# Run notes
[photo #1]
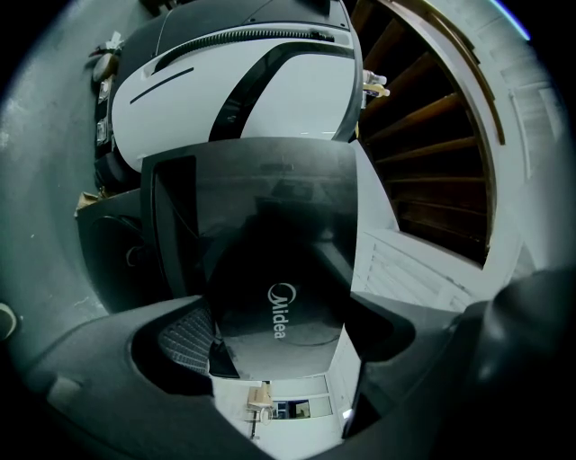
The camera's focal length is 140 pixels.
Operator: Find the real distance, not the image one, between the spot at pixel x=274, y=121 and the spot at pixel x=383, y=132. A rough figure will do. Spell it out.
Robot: one hundred forty-six centimetres
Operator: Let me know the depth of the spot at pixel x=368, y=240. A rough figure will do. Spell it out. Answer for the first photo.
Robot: two hundred sixty-seven centimetres
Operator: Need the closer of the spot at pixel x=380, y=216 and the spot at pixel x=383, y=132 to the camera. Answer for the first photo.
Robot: the spot at pixel x=383, y=132
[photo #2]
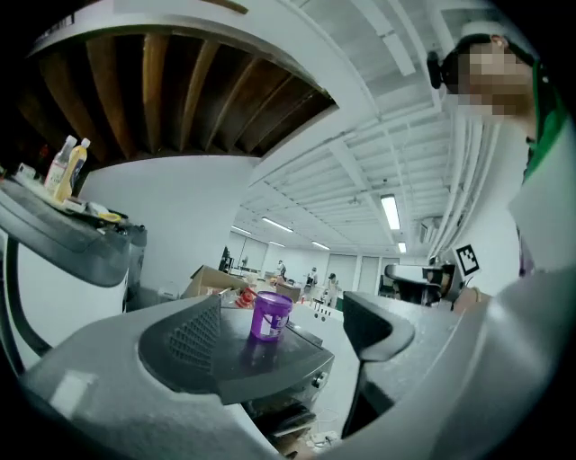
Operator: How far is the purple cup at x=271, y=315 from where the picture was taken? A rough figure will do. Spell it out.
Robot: forty-seven centimetres
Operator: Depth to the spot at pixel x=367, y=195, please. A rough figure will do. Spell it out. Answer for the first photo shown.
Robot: one hundred sixty-four centimetres
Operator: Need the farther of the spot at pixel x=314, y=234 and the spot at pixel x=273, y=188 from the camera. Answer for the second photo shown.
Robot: the spot at pixel x=314, y=234
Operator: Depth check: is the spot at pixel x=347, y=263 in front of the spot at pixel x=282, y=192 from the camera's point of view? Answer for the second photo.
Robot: nope
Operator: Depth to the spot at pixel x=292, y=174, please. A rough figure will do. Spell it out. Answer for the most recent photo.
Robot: two hundred thirty-eight centimetres
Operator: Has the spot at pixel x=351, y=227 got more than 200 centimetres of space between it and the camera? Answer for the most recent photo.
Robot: yep
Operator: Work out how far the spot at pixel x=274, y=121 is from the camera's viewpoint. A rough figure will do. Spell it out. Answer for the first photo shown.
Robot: thirty centimetres
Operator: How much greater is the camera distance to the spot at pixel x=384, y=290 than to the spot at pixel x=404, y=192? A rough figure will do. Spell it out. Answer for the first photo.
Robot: eighty-five centimetres
